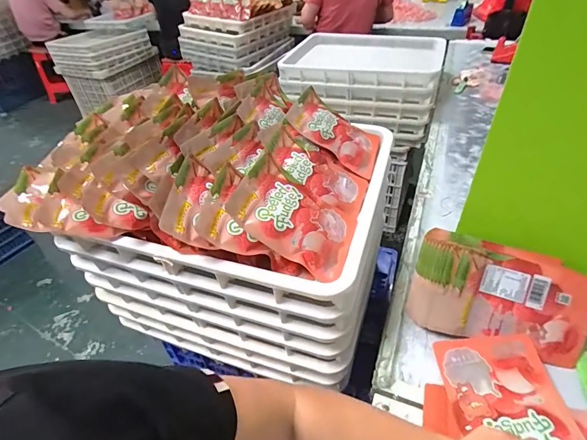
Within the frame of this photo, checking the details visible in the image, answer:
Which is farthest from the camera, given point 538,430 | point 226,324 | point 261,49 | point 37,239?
point 261,49

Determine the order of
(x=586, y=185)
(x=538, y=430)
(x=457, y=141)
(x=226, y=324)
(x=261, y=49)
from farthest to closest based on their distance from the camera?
(x=261, y=49) > (x=457, y=141) > (x=226, y=324) > (x=586, y=185) > (x=538, y=430)

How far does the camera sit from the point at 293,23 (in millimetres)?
2145

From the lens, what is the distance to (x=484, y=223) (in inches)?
23.92

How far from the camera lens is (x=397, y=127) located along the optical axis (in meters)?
1.340

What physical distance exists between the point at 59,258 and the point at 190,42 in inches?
54.23

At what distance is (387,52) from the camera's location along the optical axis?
4.896 ft

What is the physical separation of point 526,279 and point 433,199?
0.367 meters

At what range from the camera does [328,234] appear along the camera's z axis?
56.6 centimetres

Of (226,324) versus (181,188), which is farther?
(226,324)

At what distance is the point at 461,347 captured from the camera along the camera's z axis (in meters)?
0.563

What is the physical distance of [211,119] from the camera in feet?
2.179

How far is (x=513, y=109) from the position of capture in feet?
1.607

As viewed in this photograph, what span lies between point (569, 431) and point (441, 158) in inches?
29.67

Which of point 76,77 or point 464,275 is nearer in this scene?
point 464,275

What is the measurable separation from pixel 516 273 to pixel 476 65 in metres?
1.313

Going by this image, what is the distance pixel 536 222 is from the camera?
575mm

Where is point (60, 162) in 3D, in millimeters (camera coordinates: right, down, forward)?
(-418, -104, 603)

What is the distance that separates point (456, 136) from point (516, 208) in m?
0.632

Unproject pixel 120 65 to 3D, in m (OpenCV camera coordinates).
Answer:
(-1.247, -1.112, 2.422)

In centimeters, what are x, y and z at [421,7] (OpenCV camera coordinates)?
(86.4, -143.3, 226.9)

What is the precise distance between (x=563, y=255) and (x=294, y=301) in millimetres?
466

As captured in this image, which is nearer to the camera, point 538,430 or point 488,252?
point 538,430
